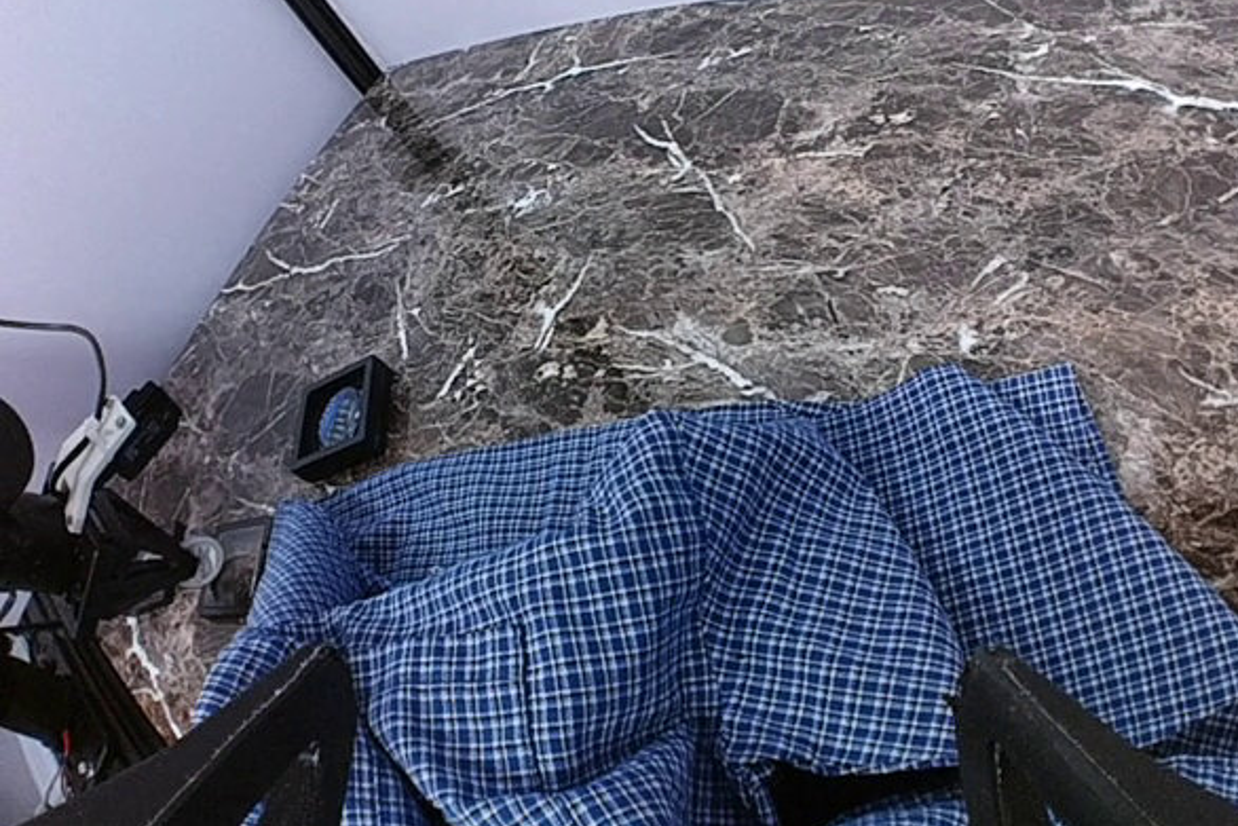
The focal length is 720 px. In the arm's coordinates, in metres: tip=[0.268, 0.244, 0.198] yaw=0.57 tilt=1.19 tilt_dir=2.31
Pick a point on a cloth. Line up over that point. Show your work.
Cloth: pixel (594, 624)
Going straight down, the gripper lands at: (826, 766)
Offset right in the picture ≈ -0.057 m
Offset up in the picture ≈ 0.043 m
Picture right, in the arm's axes = (cos(yaw), sin(yaw)) = (cos(0.57), sin(0.57)) = (0.842, 0.540)
Picture up, in the arm's axes = (-sin(yaw), cos(yaw)) = (-0.540, 0.842)
Move = offset right * picture right + offset up * picture up = -0.057 * (0.842, 0.540) + 0.043 * (-0.540, 0.842) = (-0.071, 0.005) m
Target = tip + move = (0.268, 0.244) + (-0.071, 0.005) = (0.197, 0.249) m
Length of the move = sqrt((-0.071)^2 + 0.005^2) = 0.071 m
Lined up to begin with (within 0.02 m)? 0.071 >= 0.02, so no
